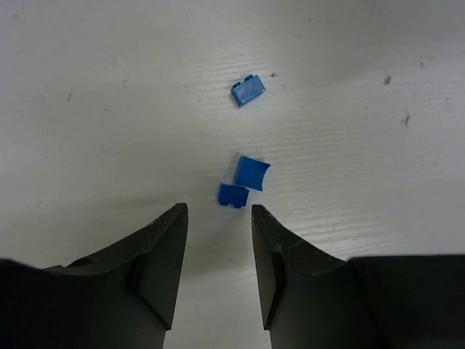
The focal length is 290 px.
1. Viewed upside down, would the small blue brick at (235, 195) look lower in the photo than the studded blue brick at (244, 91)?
no
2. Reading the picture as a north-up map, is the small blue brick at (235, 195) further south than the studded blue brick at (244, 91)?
yes
